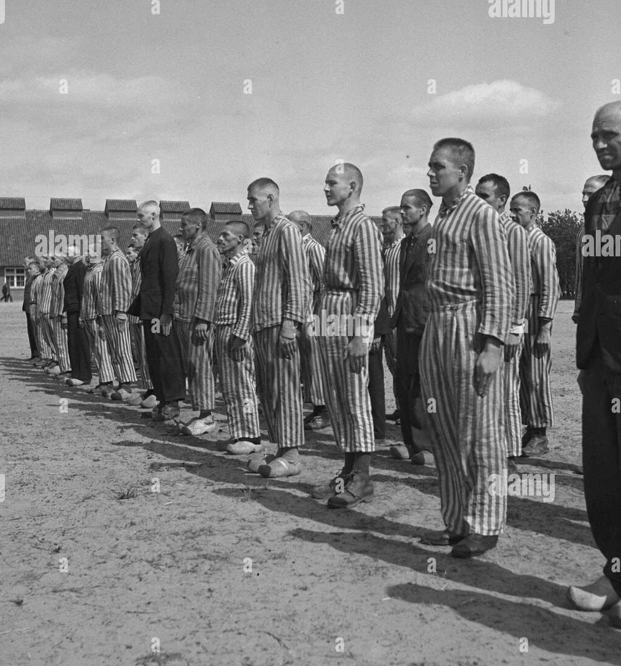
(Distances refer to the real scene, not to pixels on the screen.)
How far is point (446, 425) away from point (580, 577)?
110 cm

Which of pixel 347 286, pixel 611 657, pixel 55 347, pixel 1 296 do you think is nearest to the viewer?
pixel 611 657

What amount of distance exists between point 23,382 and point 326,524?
36.3 feet

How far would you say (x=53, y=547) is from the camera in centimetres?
547

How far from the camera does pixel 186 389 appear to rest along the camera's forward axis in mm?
12583

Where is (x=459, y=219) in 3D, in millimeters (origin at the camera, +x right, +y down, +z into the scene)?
(852, -645, 5007)

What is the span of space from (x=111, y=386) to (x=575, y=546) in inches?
397

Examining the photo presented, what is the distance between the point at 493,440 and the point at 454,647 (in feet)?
4.67

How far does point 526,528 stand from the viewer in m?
5.66

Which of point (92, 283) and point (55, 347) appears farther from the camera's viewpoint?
point (55, 347)

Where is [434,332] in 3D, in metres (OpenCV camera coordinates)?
(0.72, 0.00, 5.08)

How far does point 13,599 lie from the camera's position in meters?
4.53

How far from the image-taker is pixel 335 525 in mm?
5772

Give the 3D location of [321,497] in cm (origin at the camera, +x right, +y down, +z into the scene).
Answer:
(8, 121, 648)

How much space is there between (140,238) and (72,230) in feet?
200

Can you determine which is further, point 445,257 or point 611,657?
point 445,257

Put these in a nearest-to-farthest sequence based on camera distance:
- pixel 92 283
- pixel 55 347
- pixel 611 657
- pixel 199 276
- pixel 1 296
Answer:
pixel 611 657
pixel 199 276
pixel 92 283
pixel 55 347
pixel 1 296

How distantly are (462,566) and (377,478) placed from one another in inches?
93.7

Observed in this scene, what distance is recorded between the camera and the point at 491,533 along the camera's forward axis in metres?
4.92

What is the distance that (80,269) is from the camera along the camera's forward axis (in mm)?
15129

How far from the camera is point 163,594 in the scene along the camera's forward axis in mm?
4528

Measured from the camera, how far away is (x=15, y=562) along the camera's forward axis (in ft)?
17.0

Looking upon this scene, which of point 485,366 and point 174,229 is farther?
point 174,229
